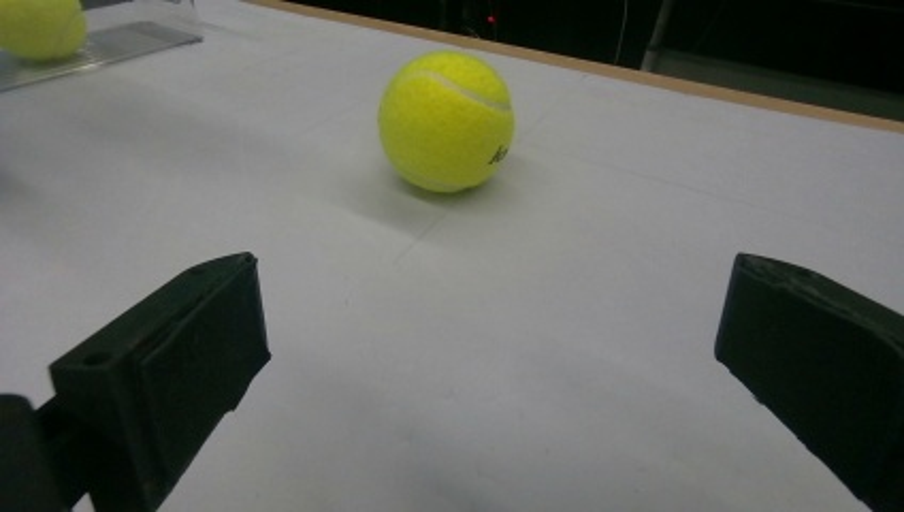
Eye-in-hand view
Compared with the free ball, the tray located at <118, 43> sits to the left in the photo.
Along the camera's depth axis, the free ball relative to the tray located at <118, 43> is closer.
